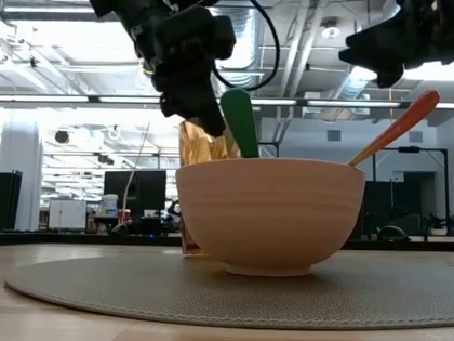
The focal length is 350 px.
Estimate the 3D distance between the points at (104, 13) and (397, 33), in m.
0.353
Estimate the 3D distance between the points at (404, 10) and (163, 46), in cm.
28.4
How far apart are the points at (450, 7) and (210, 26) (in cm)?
24.3
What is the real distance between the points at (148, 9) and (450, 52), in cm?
36.4
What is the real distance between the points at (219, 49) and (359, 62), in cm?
18.7
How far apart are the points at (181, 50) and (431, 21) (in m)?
0.280
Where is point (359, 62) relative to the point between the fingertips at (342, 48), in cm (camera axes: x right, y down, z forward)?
2.8, 1.1, 1.8
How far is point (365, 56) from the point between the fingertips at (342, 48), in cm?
4.2
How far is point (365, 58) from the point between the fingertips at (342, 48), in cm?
4.2
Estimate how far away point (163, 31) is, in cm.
32.2
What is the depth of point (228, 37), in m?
0.409
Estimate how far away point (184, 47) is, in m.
0.351
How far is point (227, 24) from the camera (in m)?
0.411
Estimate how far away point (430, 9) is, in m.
0.380
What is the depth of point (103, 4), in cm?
41.4
